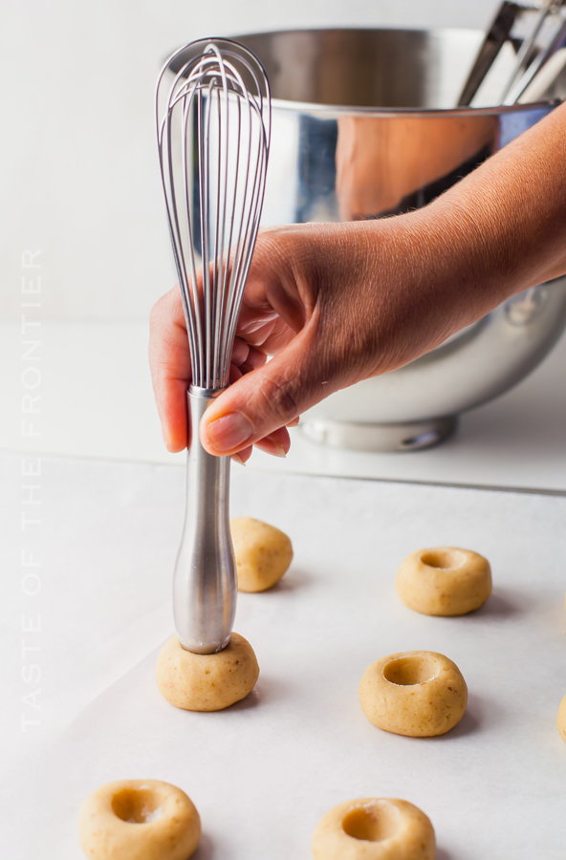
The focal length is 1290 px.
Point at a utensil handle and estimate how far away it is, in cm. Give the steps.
Position in the image: (204, 545)
Endpoints: (202, 388), (206, 652)
Span in pixels = sqrt((206 - 202)^2 + (652 - 388)^2) = 264 px
True span: about 9.4 cm
Distance = focal length * true span / span in pixels = 1290 * 9.4 / 264 = 45.9 cm
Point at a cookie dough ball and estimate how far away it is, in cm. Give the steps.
Position in the image: (413, 694)
Endpoints: (359, 690), (467, 697)
Span in pixels = sqrt((467 - 359)^2 + (697 - 690)^2) = 108 px
True span: about 4.0 cm
Distance = focal length * true span / span in pixels = 1290 * 4.0 / 108 = 47.8 cm
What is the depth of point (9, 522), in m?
0.61
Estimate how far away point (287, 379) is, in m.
0.44
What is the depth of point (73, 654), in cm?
51.4
